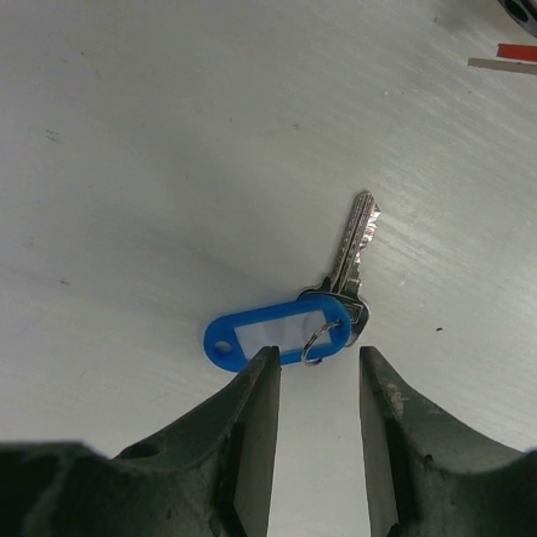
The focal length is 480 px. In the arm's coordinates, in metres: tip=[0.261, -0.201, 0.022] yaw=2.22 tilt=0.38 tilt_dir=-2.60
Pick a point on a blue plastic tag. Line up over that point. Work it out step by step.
Blue plastic tag: at (235, 337)
Spot straight below the gripper: (315, 336)
Offset right in the image ≈ -0.027 m
Offset up in the image ≈ 0.001 m
Image right, in the arm's axes = (cos(yaw), sin(yaw)) = (cos(2.22), sin(2.22)) = (-0.605, 0.797)
Image up, in the arm's axes = (-sin(yaw), cos(yaw)) = (-0.797, -0.605)
Move = offset right * image right + offset up * image up = -0.027 * (-0.605, 0.797) + 0.001 * (-0.797, -0.605) = (0.016, -0.022) m
Goal = tip + move = (0.261, -0.201) + (0.016, -0.022) = (0.277, -0.223) m
Distance to move = sqrt(0.016^2 + (-0.022)^2) = 0.027 m
Already lined up (within 0.02 m)? 0.027 >= 0.02, so no
